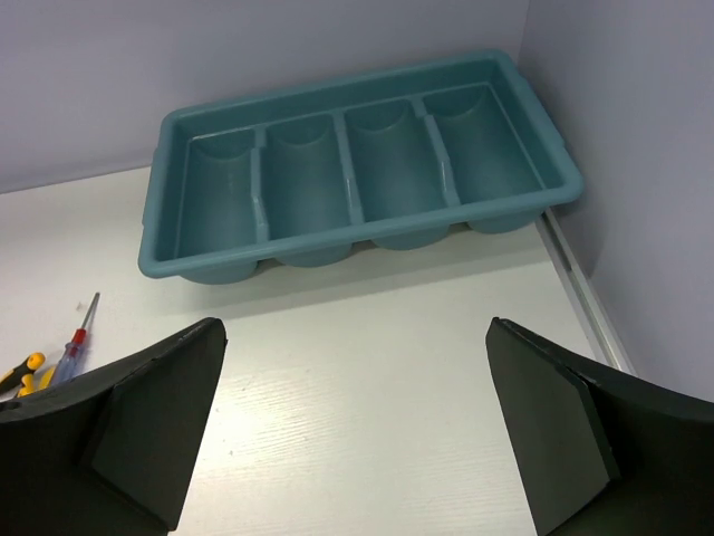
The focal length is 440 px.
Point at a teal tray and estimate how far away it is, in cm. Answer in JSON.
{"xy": [387, 156], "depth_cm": 64.9}
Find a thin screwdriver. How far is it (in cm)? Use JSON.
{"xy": [65, 369], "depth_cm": 51.9}
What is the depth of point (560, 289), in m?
0.513
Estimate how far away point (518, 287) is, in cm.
52.1
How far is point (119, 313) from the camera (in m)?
0.573
